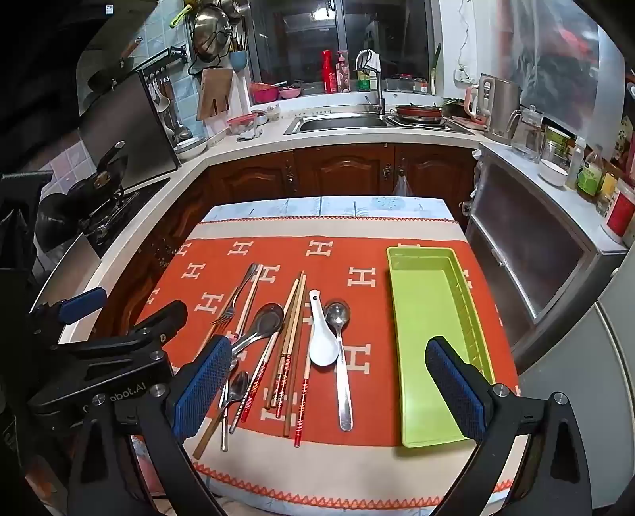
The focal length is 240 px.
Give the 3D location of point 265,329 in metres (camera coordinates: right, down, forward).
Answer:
(-0.091, 0.084, 0.341)

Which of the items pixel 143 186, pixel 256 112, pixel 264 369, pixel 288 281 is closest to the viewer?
pixel 264 369

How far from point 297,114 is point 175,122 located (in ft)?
2.198

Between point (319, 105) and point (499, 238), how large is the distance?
3.705 feet

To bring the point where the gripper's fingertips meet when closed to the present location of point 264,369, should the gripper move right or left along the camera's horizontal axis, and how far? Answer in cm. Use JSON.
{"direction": "left", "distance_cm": 8.8}

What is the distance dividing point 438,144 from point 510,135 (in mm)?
348

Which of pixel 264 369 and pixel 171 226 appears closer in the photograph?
pixel 264 369

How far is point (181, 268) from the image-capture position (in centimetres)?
48.1

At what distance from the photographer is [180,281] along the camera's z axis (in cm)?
45.0

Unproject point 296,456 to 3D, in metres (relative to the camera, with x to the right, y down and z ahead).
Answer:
(-0.037, 0.218, 0.225)

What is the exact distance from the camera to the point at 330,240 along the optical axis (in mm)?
494

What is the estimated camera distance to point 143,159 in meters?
0.683

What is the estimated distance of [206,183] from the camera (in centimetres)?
83.1

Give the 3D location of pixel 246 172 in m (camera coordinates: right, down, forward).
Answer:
(-0.317, -0.386, 0.850)

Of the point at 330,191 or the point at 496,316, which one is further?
the point at 330,191

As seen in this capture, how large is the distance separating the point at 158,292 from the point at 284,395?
0.365 metres

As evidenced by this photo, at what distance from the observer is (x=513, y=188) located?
1.983ft

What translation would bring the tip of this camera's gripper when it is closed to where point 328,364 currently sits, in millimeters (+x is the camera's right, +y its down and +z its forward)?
(-1, 88, 181)

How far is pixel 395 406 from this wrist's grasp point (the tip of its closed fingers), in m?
0.203

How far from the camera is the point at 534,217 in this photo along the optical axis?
0.528m

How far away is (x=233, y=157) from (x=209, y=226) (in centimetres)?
37.4

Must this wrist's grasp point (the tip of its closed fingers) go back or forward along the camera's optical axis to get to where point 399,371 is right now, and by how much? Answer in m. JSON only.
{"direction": "forward", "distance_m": 0.145}

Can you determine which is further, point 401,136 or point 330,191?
point 330,191

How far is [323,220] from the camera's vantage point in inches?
21.53

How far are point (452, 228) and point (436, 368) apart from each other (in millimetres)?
488

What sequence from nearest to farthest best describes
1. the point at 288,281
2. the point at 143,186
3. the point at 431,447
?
the point at 431,447, the point at 288,281, the point at 143,186

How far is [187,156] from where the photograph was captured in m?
0.788
